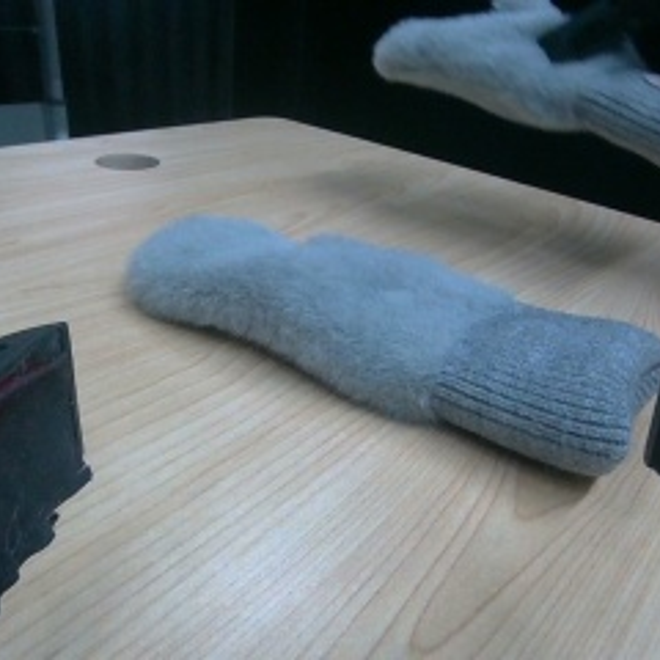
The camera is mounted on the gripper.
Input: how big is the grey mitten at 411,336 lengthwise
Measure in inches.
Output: It measures roughly 8.0 in.
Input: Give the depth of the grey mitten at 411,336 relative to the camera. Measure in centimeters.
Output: Somewhere near 21.4 cm.
